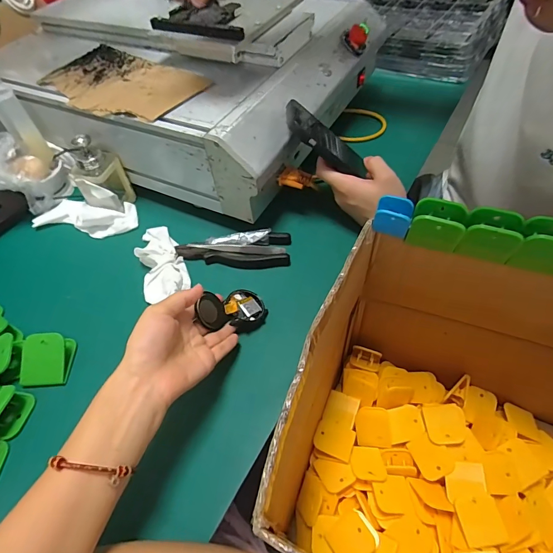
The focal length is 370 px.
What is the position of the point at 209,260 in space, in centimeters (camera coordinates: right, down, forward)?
(-9.0, -2.1, 49.2)

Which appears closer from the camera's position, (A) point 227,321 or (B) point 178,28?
(A) point 227,321

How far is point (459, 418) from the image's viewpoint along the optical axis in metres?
0.52

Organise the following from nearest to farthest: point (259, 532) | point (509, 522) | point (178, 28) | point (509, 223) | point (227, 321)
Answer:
1. point (259, 532)
2. point (509, 223)
3. point (227, 321)
4. point (509, 522)
5. point (178, 28)

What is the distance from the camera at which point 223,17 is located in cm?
50.3

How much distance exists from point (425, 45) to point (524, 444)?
0.71 m

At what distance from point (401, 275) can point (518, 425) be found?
0.32 m

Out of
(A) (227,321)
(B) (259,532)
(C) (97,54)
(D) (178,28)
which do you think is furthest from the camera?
(C) (97,54)

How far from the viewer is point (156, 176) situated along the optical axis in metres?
0.59

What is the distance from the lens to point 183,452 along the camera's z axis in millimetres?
345

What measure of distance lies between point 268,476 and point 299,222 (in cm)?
34.9

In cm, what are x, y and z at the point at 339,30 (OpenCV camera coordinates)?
(9.8, -38.3, 57.3)

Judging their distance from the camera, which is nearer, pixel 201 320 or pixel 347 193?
pixel 201 320

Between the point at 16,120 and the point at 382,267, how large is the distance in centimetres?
55.9

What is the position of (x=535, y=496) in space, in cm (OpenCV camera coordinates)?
(34.5, 29.3, 49.0)

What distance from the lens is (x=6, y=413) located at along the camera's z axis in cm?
38.0

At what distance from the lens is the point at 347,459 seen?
1.674ft

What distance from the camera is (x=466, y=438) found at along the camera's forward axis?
504 millimetres

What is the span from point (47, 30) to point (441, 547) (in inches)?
40.16

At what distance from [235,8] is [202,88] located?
140mm

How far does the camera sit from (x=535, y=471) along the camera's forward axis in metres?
0.49

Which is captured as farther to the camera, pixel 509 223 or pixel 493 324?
pixel 493 324

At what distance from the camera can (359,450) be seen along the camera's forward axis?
531 millimetres
